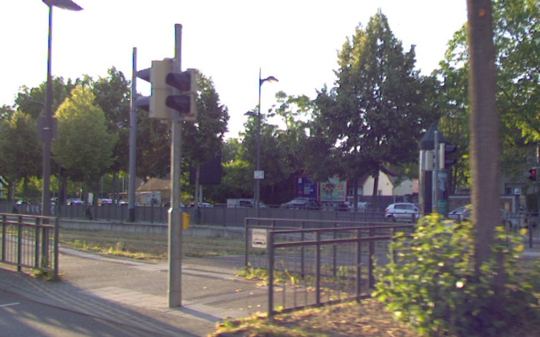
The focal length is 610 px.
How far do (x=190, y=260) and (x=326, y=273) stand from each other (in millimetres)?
4064

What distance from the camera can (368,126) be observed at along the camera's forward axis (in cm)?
3701

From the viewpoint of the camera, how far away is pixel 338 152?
123 ft

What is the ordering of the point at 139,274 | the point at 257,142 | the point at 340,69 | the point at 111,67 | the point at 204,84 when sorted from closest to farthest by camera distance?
the point at 139,274, the point at 204,84, the point at 340,69, the point at 257,142, the point at 111,67

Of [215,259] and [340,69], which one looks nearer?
[215,259]

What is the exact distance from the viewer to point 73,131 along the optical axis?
110 ft

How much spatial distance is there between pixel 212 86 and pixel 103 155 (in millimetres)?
9922

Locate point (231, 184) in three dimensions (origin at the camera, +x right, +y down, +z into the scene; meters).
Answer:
(-3.96, 1.67, 66.45)

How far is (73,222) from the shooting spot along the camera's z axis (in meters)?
34.6

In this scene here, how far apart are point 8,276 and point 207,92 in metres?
17.4

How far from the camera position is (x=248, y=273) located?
35.3 ft

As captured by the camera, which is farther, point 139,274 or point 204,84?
point 204,84

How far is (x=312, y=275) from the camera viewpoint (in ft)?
31.9

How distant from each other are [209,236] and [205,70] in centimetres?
875

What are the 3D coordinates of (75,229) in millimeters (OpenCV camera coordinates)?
(-9150, 2805, 30136)

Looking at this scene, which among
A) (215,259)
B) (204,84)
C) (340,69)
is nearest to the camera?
(215,259)

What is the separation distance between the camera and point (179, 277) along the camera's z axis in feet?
34.8

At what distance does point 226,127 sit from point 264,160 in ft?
50.7

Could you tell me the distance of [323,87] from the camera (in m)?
36.6

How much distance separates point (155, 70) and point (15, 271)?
5117 millimetres

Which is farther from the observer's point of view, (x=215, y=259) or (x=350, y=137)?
(x=350, y=137)

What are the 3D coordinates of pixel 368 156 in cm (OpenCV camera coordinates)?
(547, -66, 3301)

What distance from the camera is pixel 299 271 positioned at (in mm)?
10504
